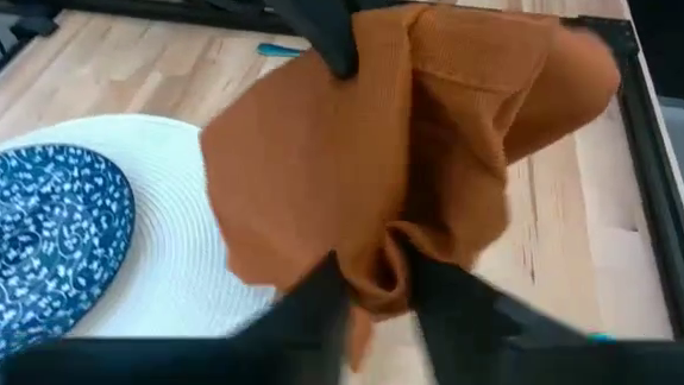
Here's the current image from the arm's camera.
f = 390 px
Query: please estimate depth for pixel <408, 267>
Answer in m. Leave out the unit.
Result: 0.098
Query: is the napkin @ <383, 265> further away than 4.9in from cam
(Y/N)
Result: N
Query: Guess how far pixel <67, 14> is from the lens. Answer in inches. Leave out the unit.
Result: 20.5
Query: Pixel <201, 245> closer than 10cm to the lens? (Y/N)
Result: N
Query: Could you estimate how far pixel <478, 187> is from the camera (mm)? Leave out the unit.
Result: 94
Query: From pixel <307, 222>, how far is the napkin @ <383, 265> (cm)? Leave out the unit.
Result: 3.3
